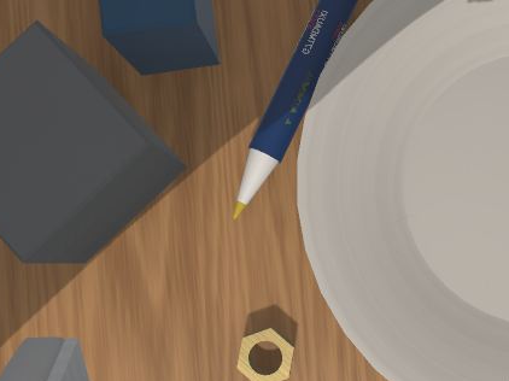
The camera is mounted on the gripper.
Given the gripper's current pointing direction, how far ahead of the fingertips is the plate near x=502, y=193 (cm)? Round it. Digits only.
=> 14
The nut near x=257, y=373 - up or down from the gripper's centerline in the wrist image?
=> down
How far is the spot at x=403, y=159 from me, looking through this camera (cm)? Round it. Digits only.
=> 25
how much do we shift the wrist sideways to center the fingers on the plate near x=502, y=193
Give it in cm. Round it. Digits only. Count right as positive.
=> 8
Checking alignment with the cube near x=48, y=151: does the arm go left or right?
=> left
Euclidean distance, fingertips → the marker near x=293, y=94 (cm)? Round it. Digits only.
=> 15
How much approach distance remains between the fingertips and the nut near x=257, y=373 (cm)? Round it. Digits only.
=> 10
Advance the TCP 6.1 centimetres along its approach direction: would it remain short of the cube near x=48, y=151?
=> Yep
